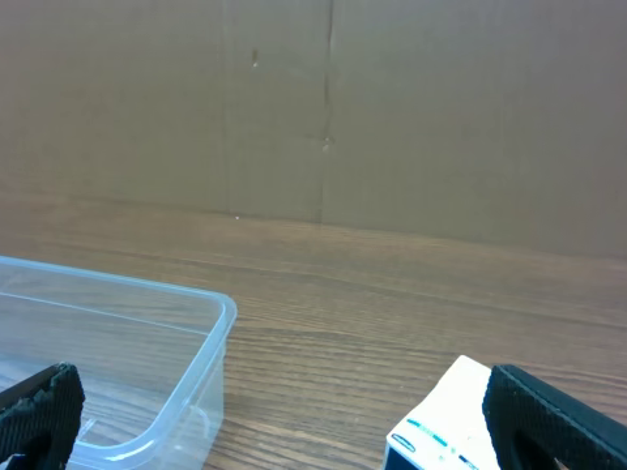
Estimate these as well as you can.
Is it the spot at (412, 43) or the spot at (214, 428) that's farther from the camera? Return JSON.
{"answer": "spot at (412, 43)"}
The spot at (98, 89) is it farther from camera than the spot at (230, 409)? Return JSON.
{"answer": true}
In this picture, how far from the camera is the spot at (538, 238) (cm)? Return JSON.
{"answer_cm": 60.7}
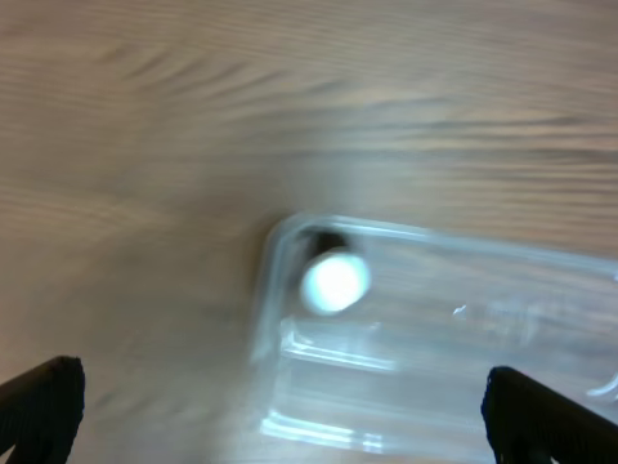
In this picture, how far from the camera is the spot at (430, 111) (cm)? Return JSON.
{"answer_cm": 32.8}
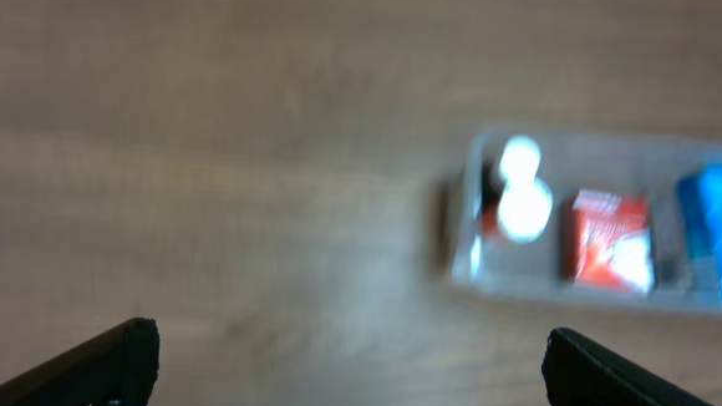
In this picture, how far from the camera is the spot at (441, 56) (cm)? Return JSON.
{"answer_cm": 46.7}
